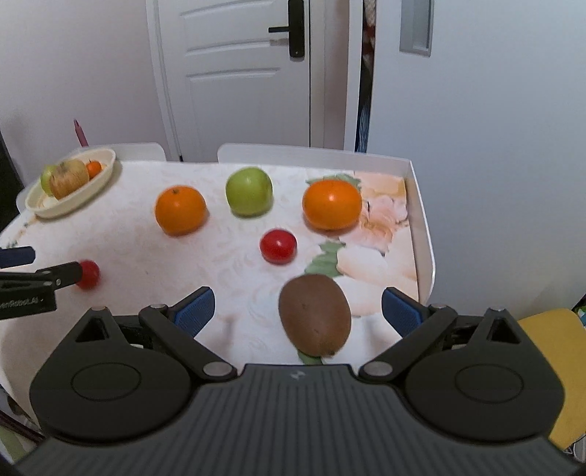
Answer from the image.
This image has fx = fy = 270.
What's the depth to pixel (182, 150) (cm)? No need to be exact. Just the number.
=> 147
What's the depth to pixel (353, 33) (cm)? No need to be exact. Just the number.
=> 30
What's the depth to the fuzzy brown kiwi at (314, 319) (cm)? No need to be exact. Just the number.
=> 17
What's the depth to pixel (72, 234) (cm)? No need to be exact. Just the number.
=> 29
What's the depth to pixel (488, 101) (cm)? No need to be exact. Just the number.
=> 31
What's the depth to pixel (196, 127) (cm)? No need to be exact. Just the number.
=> 135
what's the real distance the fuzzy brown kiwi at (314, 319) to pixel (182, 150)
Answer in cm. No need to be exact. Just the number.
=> 154
